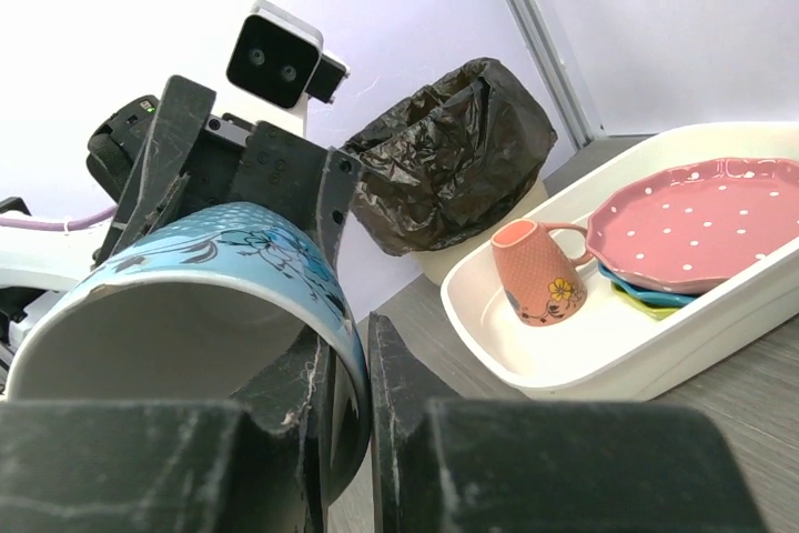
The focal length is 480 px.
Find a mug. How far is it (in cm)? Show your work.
Location: (544, 288)
Opposite edges: (534, 221), (559, 321)
Size in the image = √((559 − 534)² + (321 − 221)²) = 103 px
True size ≈ 11.2 cm
Distance = focal length × true size / size in the image = 480 × 11.2 / 103 = 52.2 cm
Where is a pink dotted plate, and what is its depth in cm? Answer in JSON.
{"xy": [697, 221], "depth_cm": 44.9}
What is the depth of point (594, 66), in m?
0.800
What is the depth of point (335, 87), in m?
0.263
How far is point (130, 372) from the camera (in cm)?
13.3
